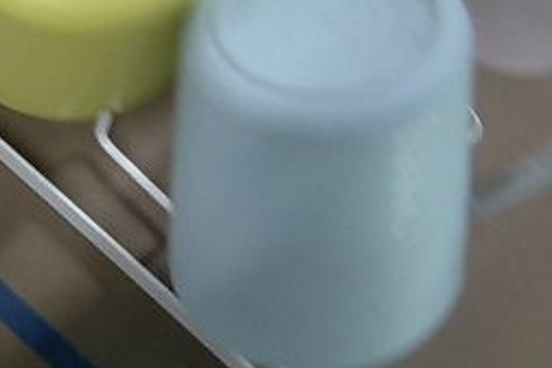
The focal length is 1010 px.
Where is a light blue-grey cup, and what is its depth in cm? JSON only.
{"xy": [323, 117], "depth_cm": 19.1}
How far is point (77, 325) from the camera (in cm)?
33.1
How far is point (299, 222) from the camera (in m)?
0.204
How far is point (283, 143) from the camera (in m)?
0.193
